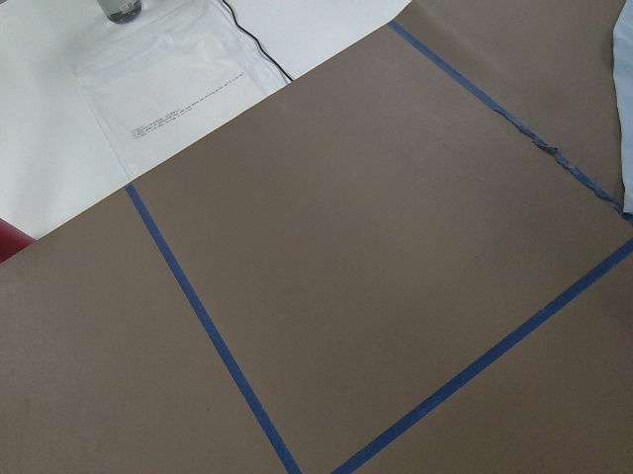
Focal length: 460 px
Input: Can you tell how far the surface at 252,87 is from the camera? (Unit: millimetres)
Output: Maybe 738 mm.
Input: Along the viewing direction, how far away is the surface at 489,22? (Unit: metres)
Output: The camera is 0.590 m from the surface at 489,22.
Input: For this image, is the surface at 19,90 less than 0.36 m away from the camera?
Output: No
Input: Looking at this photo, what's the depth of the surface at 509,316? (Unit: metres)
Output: Around 0.430 m.
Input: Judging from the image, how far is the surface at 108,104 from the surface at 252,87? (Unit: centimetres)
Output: Roughly 24.8 cm.
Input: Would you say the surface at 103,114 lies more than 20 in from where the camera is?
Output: Yes
